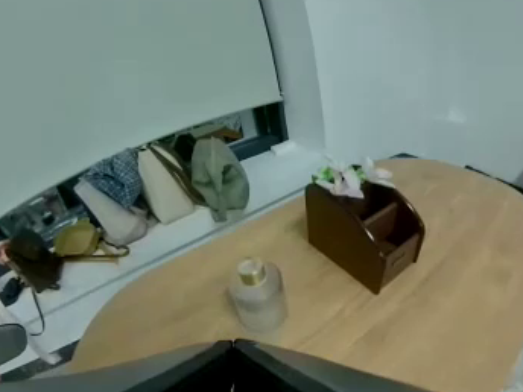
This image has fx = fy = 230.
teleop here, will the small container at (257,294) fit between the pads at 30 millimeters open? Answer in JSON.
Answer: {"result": false}
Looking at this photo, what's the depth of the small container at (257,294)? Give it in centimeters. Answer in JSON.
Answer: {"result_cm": 24.7}
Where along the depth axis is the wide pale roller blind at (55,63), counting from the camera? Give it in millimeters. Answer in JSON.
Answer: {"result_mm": 533}
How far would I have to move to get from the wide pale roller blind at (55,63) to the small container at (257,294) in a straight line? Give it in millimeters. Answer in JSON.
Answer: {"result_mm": 885}
